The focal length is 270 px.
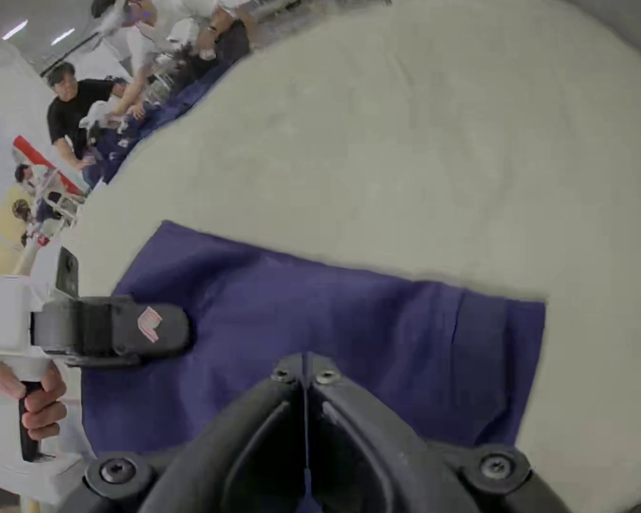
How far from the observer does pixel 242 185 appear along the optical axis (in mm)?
355

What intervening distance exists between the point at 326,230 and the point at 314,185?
68mm

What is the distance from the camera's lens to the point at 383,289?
18.4 centimetres

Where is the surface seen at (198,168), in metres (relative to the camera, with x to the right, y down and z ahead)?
(-0.226, -0.162, 0.453)

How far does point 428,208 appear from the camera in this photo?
223 mm

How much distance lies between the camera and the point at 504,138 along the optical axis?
0.719ft

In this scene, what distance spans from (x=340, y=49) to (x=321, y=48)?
8.9 cm

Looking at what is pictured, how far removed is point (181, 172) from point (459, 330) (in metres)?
0.533

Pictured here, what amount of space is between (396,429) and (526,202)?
0.211m

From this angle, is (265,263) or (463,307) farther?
(265,263)

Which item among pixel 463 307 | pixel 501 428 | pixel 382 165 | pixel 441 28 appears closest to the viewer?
pixel 501 428

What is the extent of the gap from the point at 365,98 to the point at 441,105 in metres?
0.117

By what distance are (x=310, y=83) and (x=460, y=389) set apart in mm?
521

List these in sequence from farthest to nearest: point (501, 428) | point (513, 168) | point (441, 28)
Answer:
point (441, 28), point (513, 168), point (501, 428)

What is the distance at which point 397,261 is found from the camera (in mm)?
213

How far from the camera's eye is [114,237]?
19.23 inches

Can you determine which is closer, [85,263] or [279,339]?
[279,339]

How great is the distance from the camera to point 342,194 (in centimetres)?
27.1

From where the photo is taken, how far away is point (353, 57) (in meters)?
0.441

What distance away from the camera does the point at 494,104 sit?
0.243 meters

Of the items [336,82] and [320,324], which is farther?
[336,82]

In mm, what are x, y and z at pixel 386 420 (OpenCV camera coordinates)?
(20, 50, 72)

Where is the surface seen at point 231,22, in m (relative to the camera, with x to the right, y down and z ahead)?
(-0.449, -1.211, 1.013)
